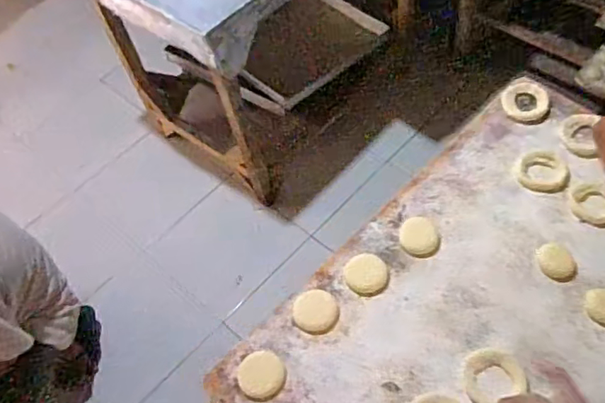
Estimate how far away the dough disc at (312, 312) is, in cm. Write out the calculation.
Edges: (290, 312), (339, 312)
True size: about 5.6 cm
Apparent size = 339 - 290 = 49 px
Focal length: about 530 px
Depth = focal length * true size / apparent size = 530 * 5.6 / 49 = 60.6 cm
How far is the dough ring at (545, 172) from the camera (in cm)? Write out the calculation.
Edges: (515, 172), (569, 172)
True size: about 6.9 cm
Apparent size = 569 - 515 = 54 px
Depth = focal length * true size / apparent size = 530 * 6.9 / 54 = 67.7 cm
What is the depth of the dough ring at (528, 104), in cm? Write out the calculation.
Edges: (499, 101), (550, 101)
True size: about 7.0 cm
Apparent size = 550 - 499 = 51 px
Depth = focal length * true size / apparent size = 530 * 7.0 / 51 = 72.7 cm
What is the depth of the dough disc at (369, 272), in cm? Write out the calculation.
Edges: (342, 275), (390, 275)
True size: about 5.5 cm
Apparent size = 390 - 342 = 48 px
Depth = focal length * true size / apparent size = 530 * 5.5 / 48 = 60.7 cm
